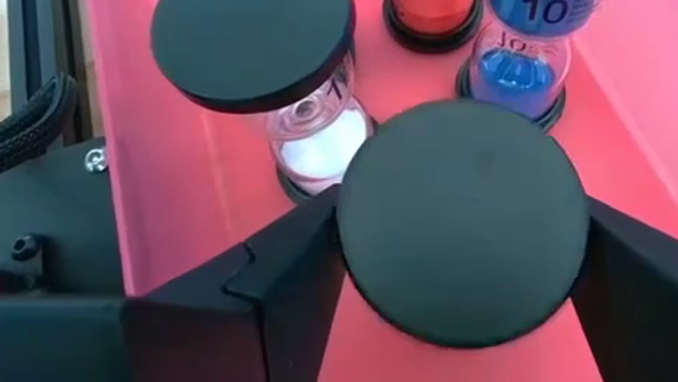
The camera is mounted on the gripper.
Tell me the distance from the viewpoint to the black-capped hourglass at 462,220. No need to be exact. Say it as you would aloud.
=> seventy-nine millimetres
